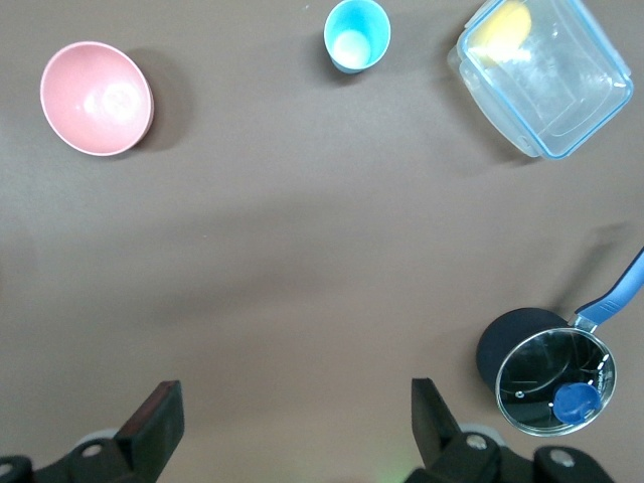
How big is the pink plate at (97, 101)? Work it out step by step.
Real size ≈ 13.4 cm
Edges: (59, 135), (132, 62)
Size in the image = √((132 - 59)² + (135 - 62)²) = 103 px
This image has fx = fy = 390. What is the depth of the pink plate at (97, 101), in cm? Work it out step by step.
Depth = focal length × real size / size in the image = 390 × 13.4 / 103 = 50.7 cm
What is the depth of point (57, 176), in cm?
55.5
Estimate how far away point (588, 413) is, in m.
0.515
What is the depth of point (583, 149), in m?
0.555
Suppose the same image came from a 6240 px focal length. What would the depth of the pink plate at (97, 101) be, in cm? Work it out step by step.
Depth = focal length × real size / size in the image = 6240 × 13.4 / 103 = 811.8 cm
